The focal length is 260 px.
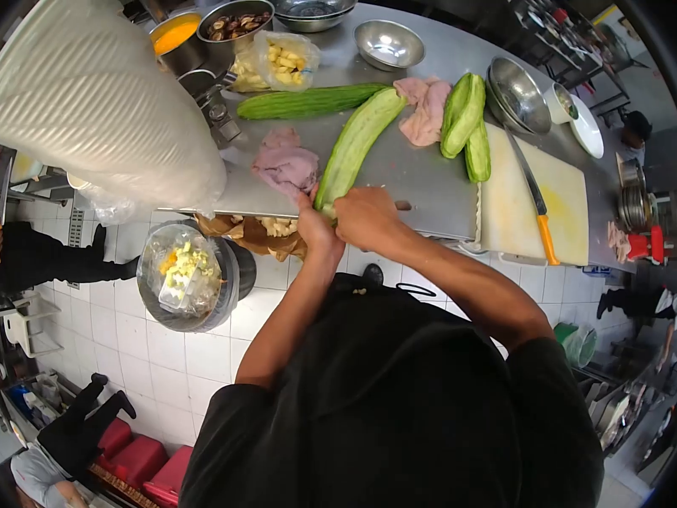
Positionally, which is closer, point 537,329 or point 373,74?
point 537,329

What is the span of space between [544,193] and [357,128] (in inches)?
19.78

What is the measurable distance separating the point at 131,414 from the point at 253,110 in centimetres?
197.9

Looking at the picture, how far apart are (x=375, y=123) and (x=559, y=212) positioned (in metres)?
0.54

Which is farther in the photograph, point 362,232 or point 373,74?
point 373,74

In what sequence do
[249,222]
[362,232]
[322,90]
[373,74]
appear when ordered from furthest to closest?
[249,222]
[373,74]
[322,90]
[362,232]

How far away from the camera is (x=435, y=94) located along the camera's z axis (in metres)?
0.48

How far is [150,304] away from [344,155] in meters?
0.80

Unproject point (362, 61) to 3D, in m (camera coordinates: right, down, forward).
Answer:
(0.063, -0.455, 0.490)

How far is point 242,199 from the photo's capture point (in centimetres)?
47.0

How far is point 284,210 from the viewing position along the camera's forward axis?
1.571ft

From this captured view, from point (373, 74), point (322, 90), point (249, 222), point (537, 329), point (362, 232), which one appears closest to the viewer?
point (537, 329)

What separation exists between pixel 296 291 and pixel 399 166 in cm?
32.6

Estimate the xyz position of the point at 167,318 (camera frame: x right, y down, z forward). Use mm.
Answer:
(-613, 230, 767)

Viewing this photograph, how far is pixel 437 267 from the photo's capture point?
0.999 ft

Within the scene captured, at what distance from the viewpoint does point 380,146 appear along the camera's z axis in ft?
1.64

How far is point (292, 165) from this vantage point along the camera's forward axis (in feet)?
1.47

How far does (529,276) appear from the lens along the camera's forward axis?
1488 mm

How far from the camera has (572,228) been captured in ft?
1.65

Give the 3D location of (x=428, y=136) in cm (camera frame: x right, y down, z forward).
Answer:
(19.3, -24.9, 49.0)

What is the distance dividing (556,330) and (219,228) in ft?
8.03

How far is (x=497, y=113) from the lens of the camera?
0.50 m

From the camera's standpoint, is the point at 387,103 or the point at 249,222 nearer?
the point at 387,103
